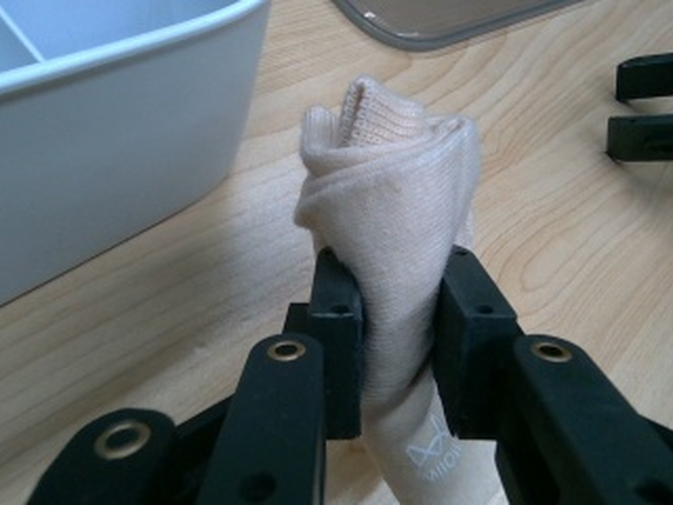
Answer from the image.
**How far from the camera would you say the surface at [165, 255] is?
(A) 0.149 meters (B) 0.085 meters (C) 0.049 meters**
A

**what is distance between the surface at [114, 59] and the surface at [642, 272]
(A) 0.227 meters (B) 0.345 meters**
A

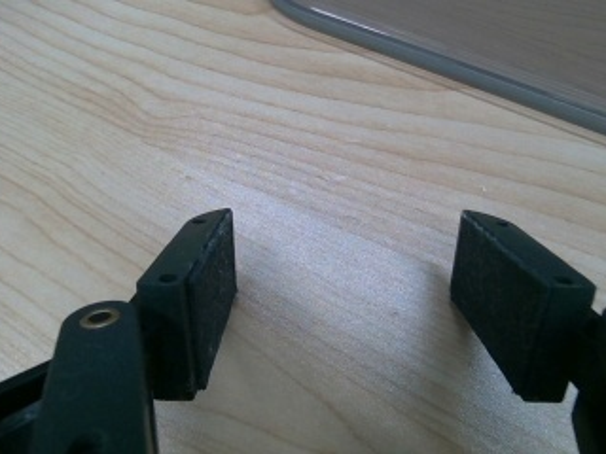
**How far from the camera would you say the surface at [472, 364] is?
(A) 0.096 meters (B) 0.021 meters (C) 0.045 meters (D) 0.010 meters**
A

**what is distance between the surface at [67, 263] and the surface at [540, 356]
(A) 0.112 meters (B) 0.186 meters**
A

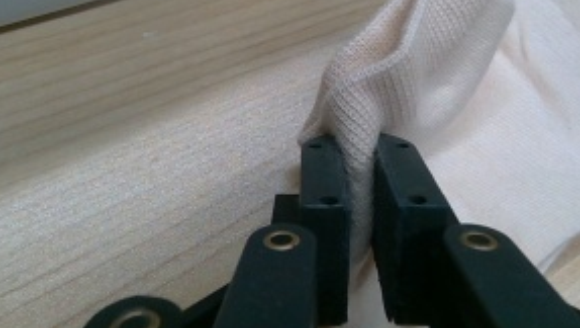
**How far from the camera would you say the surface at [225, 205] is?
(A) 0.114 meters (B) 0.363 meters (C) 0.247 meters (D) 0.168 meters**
A

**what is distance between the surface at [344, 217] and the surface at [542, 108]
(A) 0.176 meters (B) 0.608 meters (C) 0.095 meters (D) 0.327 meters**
C

